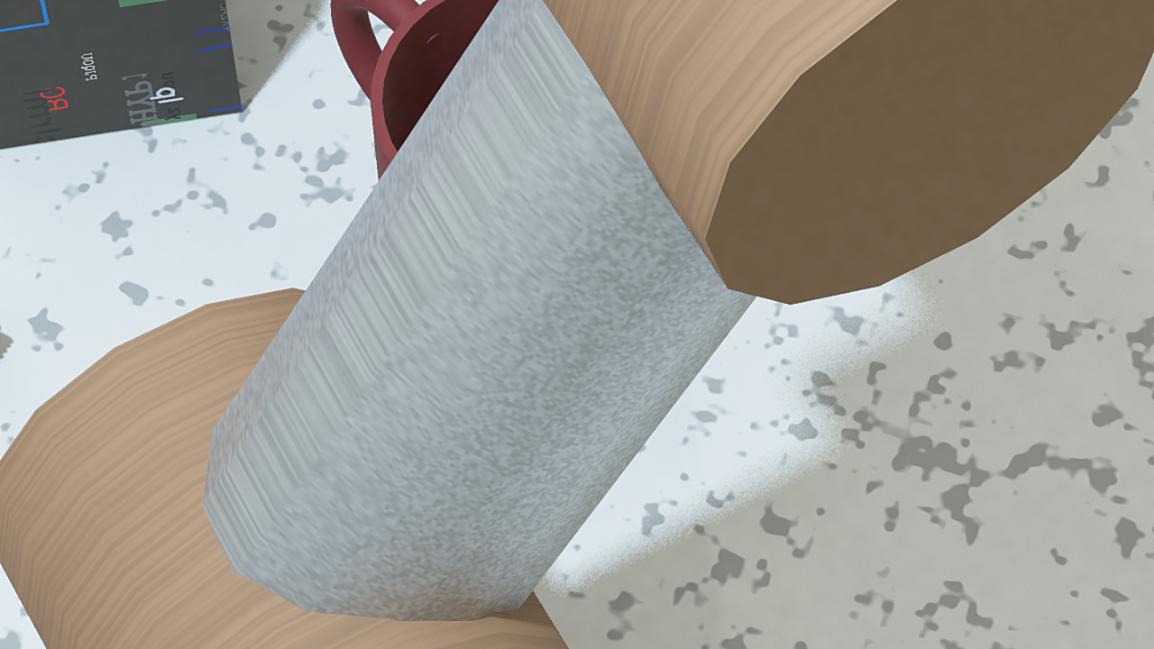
pixel (310,381) → pixel (200,567) length (centimetres)	5.2
depth to pixel (310,381) (centimetres)	82.0
distance from camera to pixel (384,13) (centimetres)	105.3
